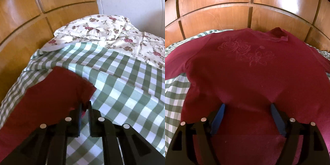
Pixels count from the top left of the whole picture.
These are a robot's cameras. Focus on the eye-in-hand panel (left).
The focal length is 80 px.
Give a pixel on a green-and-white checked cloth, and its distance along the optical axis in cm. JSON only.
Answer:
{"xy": [131, 88], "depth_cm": 12.0}

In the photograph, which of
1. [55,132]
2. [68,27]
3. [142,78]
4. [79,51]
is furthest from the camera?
[68,27]

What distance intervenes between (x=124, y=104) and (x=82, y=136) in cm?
8.8

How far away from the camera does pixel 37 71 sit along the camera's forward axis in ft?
0.715

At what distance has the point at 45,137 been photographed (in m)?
0.051

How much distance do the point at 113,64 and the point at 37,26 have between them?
0.326 m

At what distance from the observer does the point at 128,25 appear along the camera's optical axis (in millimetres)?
266

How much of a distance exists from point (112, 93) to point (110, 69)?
2.23 inches

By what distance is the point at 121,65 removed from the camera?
166 millimetres

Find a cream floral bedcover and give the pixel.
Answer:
(144,40)

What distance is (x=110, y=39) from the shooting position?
0.234 meters

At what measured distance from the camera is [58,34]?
288 millimetres

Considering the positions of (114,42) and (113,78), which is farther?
(114,42)

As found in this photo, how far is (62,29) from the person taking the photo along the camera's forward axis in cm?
28.6

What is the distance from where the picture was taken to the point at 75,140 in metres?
0.109

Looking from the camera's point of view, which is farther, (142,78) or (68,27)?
(68,27)

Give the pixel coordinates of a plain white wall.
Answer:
[137,10]

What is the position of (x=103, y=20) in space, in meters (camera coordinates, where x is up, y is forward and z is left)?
(0.273, 0.271, -0.088)

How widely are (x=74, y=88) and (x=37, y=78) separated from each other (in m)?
0.122

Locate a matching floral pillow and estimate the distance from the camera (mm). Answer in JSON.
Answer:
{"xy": [93, 27], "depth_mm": 257}

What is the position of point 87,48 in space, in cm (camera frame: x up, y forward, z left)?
(9.5, 21.6, -1.4)
